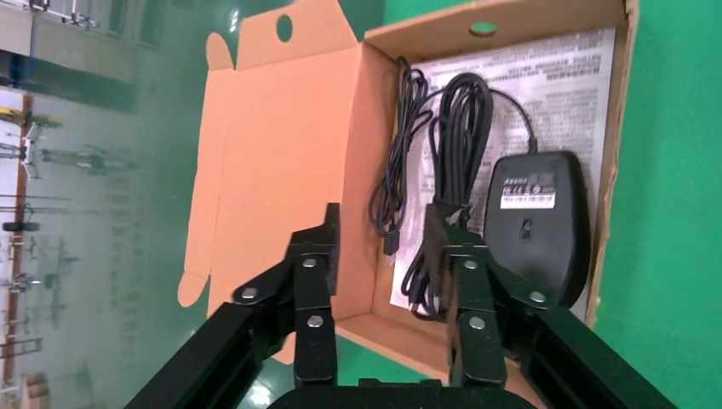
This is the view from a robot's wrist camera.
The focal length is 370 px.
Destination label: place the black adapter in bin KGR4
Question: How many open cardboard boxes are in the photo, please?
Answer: There is one open cardboard box.

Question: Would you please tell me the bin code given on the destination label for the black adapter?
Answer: Bin KGR4

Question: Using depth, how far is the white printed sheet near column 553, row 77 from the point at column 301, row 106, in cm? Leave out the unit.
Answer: 19.9

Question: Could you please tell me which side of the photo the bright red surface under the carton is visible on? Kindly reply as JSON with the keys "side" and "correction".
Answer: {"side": "right", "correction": "The surface under the carton is green, not bright red; it shows most clearly on the right."}

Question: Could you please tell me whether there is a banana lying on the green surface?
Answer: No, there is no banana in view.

